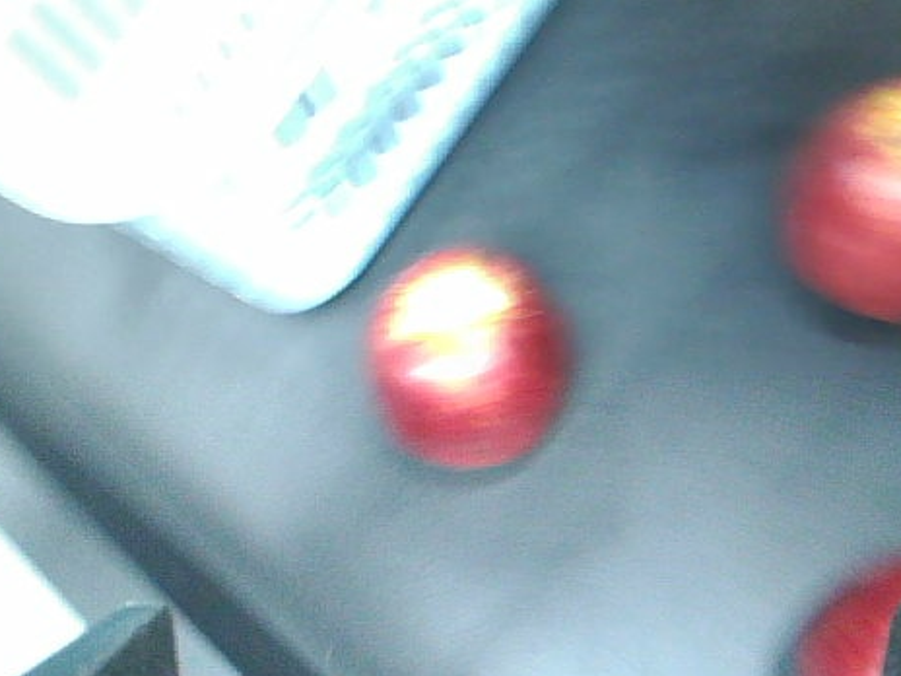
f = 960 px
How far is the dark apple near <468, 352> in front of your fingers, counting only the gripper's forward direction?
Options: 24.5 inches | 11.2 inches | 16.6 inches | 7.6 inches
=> 7.6 inches
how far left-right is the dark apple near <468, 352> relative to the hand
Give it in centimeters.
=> 1.9 centimeters left
